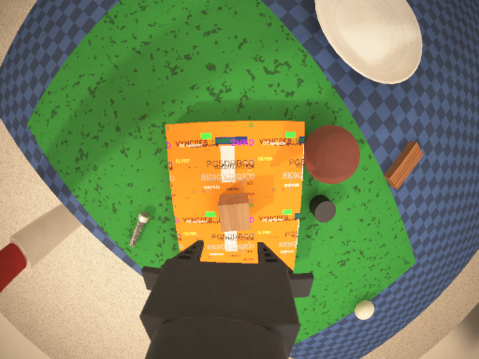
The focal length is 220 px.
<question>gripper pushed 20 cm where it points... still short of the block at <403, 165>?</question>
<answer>no</answer>
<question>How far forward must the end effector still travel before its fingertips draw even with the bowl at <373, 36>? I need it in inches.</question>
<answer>4.7 in</answer>
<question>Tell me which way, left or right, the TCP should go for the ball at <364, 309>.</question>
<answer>right</answer>
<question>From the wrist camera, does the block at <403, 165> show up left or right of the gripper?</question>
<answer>right</answer>
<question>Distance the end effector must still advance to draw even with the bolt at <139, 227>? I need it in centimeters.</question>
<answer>9.0 cm</answer>
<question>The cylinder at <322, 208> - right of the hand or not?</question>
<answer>yes</answer>
